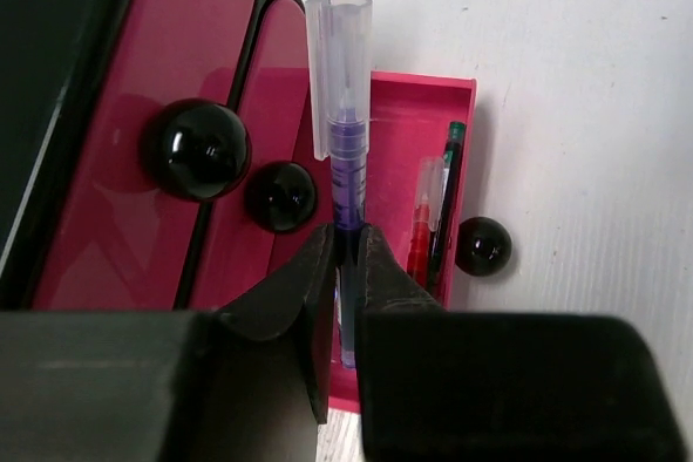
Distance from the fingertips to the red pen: 11.6 cm.
